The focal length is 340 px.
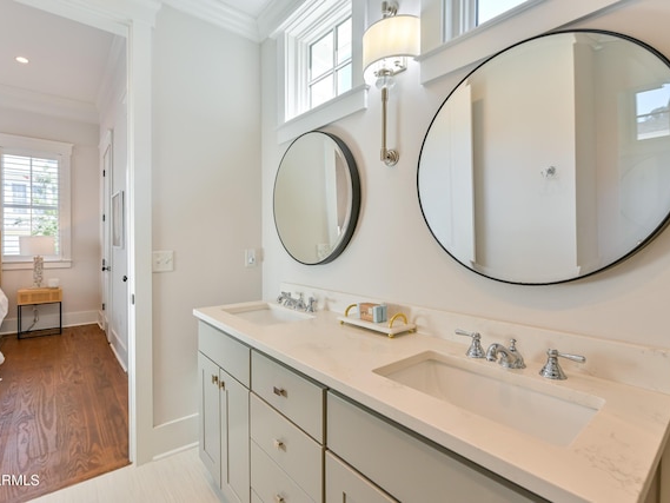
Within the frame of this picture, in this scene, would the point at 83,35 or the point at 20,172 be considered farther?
the point at 20,172

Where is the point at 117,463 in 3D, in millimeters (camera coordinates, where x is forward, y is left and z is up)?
(1838, 1219, -1184)

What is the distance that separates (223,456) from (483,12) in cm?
209

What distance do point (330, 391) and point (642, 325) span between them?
31.3 inches

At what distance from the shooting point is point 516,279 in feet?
3.46

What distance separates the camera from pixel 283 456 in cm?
110

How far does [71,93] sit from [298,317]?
15.1 feet

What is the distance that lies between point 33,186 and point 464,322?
552 centimetres

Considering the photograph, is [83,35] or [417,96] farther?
[83,35]

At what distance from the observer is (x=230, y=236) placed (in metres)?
2.18

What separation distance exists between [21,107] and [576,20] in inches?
227

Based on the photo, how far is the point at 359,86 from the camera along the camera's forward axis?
1559 mm

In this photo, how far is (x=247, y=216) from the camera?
226 cm

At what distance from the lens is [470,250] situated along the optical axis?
1.16 metres

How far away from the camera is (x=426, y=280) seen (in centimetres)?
133

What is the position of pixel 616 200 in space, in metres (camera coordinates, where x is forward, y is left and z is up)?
(0.87, -0.70, 0.13)

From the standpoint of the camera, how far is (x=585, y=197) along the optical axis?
36.1 inches

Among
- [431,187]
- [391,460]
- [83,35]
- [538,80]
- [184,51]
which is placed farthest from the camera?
[83,35]

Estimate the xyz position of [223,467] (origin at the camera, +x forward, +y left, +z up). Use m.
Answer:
(1.51, 0.51, -0.98)

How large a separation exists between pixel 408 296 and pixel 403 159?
0.57m

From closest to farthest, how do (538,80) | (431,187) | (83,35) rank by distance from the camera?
(538,80), (431,187), (83,35)

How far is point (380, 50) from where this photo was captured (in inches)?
53.1

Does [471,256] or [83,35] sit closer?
[471,256]
